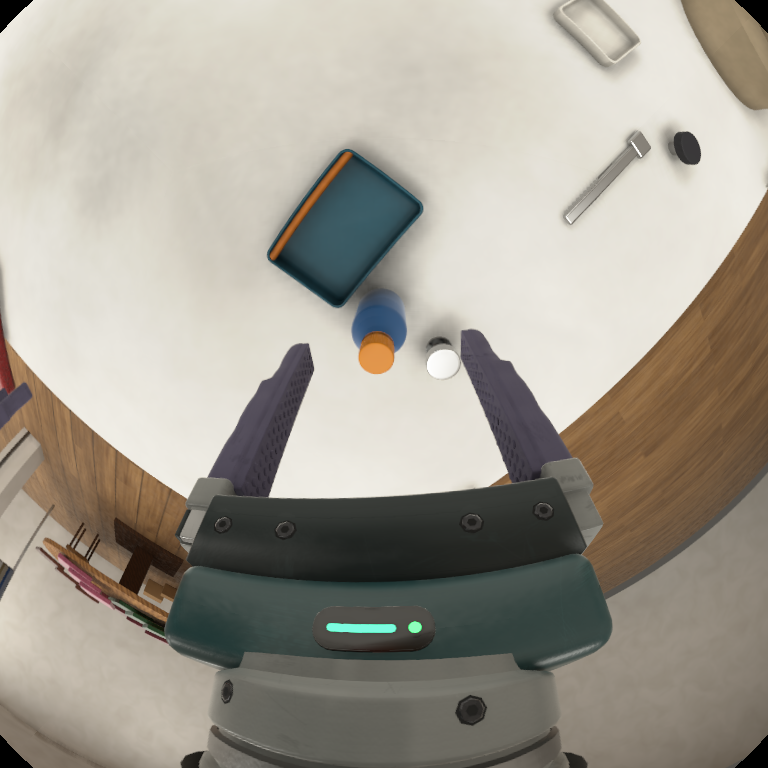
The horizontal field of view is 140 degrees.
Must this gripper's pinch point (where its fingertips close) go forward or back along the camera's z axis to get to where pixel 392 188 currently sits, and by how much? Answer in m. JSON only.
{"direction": "forward", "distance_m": 0.103}

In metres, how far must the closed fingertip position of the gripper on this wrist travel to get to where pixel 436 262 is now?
0.191

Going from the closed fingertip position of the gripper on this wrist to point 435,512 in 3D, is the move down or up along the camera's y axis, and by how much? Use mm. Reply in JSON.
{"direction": "down", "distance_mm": 44}

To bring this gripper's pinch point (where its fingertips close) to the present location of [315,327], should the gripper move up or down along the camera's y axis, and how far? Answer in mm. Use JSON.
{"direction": "up", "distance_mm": 48}

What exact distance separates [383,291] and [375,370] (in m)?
0.111

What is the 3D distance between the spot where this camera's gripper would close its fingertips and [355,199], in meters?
0.203

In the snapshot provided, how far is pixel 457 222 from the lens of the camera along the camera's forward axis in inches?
11.39

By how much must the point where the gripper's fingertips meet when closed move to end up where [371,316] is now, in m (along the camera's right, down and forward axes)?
(-0.012, -0.040, 0.100)

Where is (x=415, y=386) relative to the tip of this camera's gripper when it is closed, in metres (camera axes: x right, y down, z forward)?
(0.039, 0.022, 0.228)

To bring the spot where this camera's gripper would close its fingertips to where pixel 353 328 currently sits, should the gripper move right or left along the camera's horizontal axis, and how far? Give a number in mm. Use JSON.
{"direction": "left", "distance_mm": 28}

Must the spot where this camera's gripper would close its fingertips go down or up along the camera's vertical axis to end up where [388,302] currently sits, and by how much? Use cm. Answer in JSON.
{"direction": "up", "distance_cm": 5.8}

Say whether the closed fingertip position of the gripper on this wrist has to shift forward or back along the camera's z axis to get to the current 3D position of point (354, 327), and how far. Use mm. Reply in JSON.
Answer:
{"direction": "forward", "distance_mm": 110}

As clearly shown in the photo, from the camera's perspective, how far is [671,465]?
1629mm

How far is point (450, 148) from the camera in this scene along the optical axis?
24.7 cm

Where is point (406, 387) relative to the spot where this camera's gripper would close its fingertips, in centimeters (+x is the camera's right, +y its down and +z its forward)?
(2.8, 2.3, 22.9)

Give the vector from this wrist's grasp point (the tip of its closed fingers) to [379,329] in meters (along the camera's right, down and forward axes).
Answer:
(-0.005, -0.027, 0.091)

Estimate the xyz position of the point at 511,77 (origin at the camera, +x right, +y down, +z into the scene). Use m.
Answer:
(0.133, -0.319, 0.194)

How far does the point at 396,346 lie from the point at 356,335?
0.037 m

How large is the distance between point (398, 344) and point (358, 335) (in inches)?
1.43

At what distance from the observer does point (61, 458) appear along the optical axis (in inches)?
73.47
